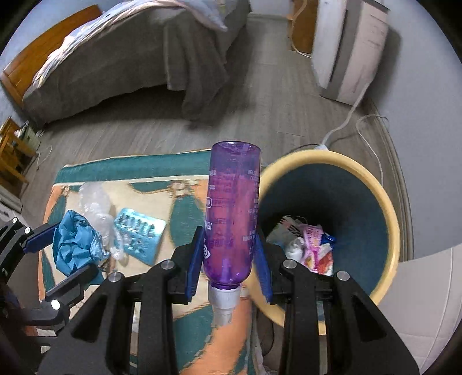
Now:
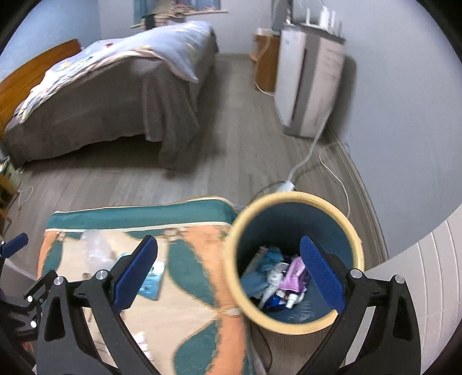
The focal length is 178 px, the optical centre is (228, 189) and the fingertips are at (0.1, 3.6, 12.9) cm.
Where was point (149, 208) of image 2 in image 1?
[158, 156]
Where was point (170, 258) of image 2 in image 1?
[173, 216]
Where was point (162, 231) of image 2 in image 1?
[168, 184]
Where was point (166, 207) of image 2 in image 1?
[178, 156]
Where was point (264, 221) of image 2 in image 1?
[293, 183]
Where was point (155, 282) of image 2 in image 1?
[152, 244]
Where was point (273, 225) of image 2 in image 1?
[302, 190]
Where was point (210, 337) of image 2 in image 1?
[207, 319]
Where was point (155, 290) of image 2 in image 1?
[151, 254]
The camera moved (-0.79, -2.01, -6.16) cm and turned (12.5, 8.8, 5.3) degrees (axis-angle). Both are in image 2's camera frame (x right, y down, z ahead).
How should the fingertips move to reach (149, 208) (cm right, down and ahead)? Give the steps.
Match in image 1: (158, 156)
Lens distortion: too large to triangulate
Depth by eye ≈ 33.3 cm
Right of the camera ≈ -16.0 cm
Down from the camera ≈ 3.9 cm
From the fingertips = (right, down, depth) - fingertips = (-16.0, 3.9, 33.3) - (0.1, 3.6, 12.9) = (-16.1, 0.3, 20.4) cm
Would the fingertips close on that exact spot? no
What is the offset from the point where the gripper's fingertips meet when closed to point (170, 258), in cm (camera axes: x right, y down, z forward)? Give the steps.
Match in image 1: (173, 216)
Lens distortion: too large to triangulate
Depth by eye ≈ 27.8 cm
Right of the camera ≈ -9.9 cm
Down from the camera ≈ 11.9 cm
From the fingertips = (right, down, depth) - fingertips = (-9.9, 11.9, 27.8) - (0.1, 3.6, 12.9) = (-10.0, 8.3, 14.9) cm
Would the fingertips close on that exact spot? no
